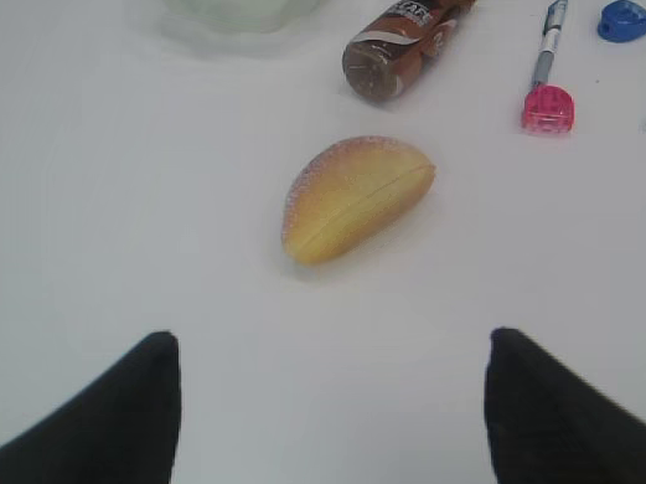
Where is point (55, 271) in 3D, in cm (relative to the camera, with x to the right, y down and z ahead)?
(-19.2, 2.1, 44.2)

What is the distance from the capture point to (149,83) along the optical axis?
55.4 cm

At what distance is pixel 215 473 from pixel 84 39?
1.492 feet

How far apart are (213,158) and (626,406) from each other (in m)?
0.336

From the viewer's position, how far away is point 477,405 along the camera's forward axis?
0.358m

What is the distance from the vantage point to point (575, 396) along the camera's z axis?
0.092 meters

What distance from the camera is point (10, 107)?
1.815 ft

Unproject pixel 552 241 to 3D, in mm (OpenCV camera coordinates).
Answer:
(155, -1, 416)

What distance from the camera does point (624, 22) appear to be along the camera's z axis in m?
0.518

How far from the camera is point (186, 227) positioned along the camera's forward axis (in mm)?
453

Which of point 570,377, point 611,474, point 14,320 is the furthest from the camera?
point 14,320

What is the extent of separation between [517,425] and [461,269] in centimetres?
31.2

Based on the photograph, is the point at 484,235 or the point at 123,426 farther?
the point at 484,235

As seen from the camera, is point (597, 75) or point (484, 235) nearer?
point (484, 235)

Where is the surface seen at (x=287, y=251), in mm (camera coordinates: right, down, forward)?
(-23, 6, 393)

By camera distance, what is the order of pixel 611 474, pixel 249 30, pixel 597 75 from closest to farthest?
pixel 611 474, pixel 597 75, pixel 249 30

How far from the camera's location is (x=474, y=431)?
0.350 meters

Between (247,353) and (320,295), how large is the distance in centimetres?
6.0

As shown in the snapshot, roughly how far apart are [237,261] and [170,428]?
32.0 centimetres

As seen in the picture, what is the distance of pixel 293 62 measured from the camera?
554 millimetres

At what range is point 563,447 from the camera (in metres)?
0.087

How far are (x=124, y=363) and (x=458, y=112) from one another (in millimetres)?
435

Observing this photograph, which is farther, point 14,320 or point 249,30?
point 249,30
